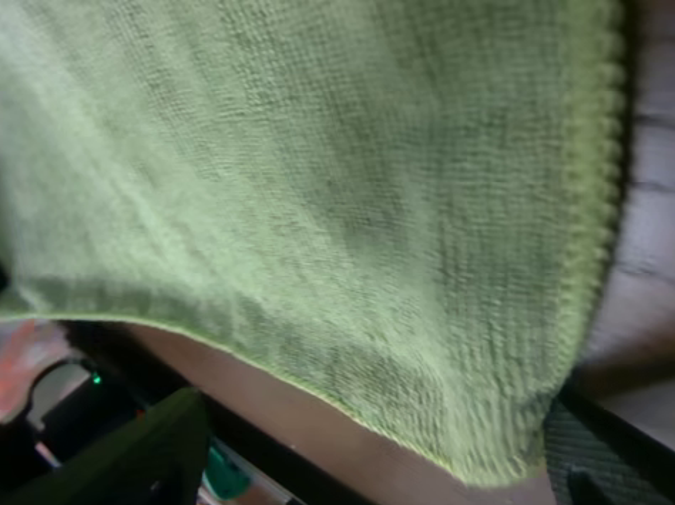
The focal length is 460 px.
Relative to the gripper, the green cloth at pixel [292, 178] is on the left.
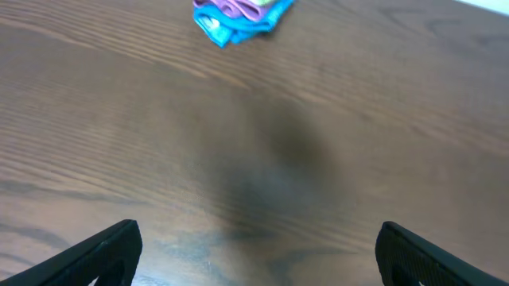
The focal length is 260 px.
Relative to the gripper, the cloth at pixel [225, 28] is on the left.
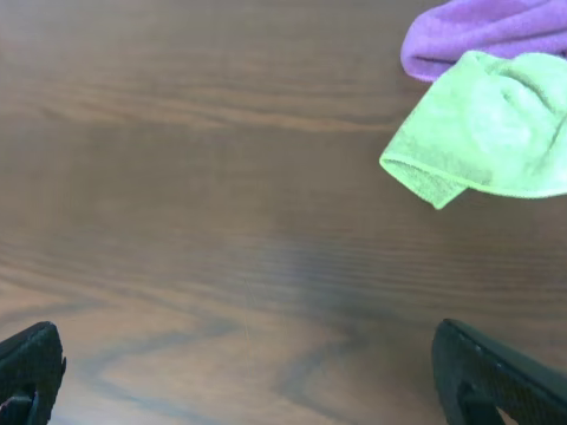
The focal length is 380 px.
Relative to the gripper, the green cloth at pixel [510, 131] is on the right.
